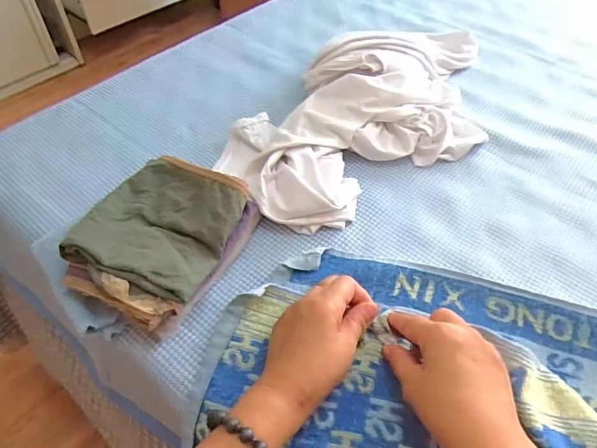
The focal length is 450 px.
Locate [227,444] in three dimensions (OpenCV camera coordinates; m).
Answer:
(-0.049, 0.151, 0.308)

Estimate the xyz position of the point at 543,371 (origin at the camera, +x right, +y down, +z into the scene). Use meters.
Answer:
(0.209, 0.125, 0.384)

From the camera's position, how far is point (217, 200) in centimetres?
43.9

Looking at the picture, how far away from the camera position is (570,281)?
0.465 m

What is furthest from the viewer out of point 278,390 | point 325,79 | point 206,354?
point 325,79

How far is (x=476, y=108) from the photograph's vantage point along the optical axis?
62.2cm

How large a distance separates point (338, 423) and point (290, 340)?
77 millimetres

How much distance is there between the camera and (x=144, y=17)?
1530mm

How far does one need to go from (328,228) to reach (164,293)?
0.191m

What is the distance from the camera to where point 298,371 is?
34.6cm

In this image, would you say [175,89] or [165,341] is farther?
[175,89]

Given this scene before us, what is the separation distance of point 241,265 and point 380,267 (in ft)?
0.466

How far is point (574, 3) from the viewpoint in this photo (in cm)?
83.0

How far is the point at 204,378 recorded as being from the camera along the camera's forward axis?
0.389 metres

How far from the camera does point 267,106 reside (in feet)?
2.168

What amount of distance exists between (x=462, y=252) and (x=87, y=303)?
38.1 cm

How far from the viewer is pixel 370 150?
55.1 cm

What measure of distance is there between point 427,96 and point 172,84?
14.18 inches

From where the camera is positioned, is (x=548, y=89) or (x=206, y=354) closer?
(x=206, y=354)

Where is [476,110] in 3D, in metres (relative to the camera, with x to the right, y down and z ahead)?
(0.244, -0.157, 0.620)

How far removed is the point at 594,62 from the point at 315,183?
1.825ft

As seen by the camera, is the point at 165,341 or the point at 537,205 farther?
the point at 537,205

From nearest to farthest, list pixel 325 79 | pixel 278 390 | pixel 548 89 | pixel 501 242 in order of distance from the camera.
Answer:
pixel 278 390, pixel 501 242, pixel 325 79, pixel 548 89
